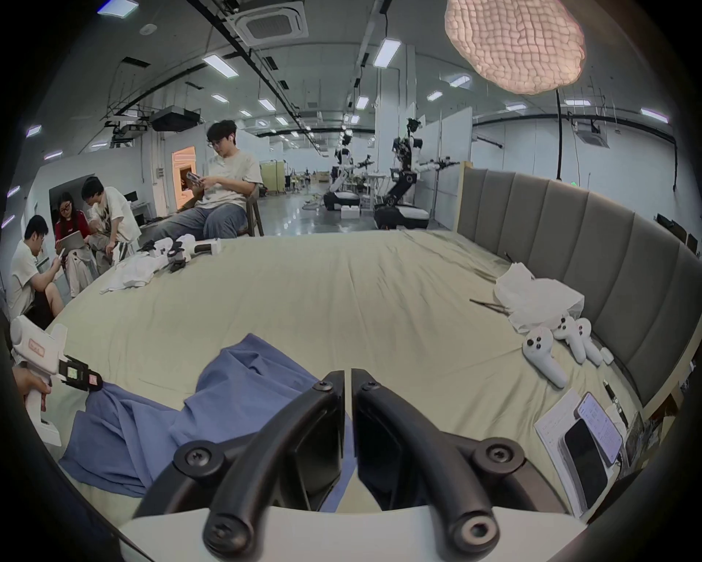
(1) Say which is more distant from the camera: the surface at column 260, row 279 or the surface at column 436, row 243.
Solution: surface at column 436, row 243
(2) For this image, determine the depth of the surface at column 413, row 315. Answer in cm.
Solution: 40.9
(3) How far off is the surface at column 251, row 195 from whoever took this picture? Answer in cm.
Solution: 121.7
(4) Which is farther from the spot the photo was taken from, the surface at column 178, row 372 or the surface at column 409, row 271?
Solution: surface at column 409, row 271
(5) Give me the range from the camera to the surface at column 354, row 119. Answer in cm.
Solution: 558.4
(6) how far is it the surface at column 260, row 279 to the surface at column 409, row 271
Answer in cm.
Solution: 41.8
